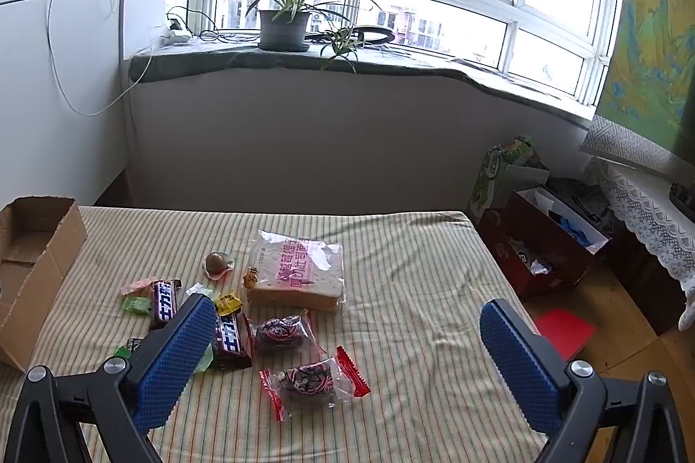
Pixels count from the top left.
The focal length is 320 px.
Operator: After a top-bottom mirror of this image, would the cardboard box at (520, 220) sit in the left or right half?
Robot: Right
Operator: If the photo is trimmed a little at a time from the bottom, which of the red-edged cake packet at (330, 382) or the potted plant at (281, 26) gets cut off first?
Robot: The red-edged cake packet
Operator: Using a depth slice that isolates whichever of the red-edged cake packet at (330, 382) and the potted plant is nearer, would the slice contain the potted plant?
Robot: No
